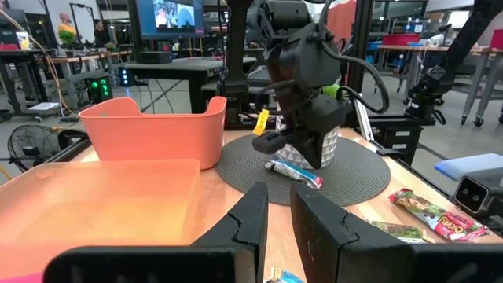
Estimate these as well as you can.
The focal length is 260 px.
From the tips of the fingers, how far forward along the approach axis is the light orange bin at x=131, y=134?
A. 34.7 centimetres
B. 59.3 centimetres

A

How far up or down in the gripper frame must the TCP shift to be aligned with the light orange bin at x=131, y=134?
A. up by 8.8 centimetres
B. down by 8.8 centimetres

B

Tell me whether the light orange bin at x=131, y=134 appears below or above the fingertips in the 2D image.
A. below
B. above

B

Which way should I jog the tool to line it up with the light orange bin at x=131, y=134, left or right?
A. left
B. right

A

